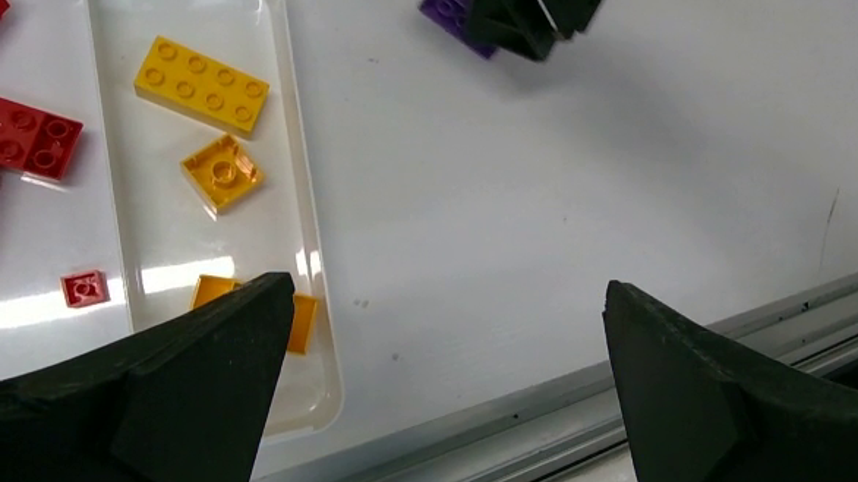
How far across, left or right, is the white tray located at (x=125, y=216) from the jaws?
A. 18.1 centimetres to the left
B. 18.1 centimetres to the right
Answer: A. 18.1 centimetres to the left
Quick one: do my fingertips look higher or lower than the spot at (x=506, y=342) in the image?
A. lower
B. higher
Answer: B. higher
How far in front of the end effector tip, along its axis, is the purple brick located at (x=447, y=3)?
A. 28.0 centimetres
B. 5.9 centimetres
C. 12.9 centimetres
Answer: A. 28.0 centimetres
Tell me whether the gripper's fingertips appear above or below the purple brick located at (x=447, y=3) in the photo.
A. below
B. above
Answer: A. below
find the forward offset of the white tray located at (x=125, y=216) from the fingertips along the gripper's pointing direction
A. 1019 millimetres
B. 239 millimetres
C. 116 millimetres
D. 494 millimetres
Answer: C. 116 millimetres
